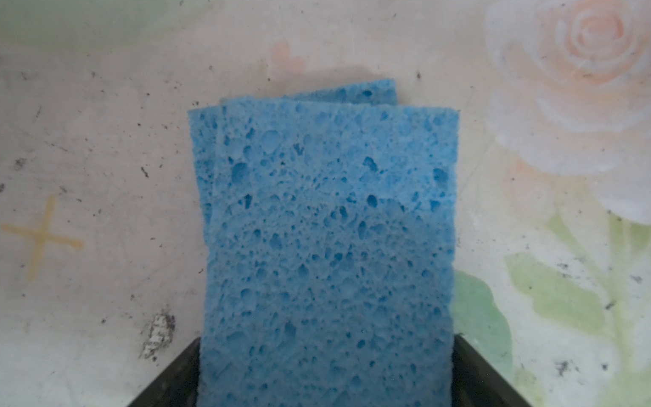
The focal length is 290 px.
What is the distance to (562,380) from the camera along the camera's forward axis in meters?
0.12

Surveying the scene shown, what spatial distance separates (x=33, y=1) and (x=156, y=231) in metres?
0.11

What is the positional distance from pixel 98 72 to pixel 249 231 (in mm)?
99

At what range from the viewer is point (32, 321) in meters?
0.12

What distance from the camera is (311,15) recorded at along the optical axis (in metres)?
0.12

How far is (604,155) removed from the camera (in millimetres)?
118

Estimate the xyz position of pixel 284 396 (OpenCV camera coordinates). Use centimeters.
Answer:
(-1.2, 5.2, 8.5)

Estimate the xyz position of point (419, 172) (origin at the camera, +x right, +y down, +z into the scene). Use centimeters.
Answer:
(2.9, -0.9, 8.7)

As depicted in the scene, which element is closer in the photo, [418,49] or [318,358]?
[318,358]

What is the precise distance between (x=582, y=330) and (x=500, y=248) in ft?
0.15

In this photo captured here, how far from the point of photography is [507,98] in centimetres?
11.9

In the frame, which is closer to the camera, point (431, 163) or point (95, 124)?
point (431, 163)

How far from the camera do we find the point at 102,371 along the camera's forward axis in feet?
0.38

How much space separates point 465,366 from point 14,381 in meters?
0.17

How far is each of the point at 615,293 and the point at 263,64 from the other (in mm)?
170

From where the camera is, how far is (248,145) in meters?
0.09

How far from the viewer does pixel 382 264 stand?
8.6 centimetres

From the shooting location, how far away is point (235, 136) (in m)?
0.09

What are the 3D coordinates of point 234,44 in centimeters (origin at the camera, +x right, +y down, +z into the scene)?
(-3.9, -6.3, 11.9)

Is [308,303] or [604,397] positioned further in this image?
[604,397]

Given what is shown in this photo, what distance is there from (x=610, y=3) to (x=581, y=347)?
0.14 meters
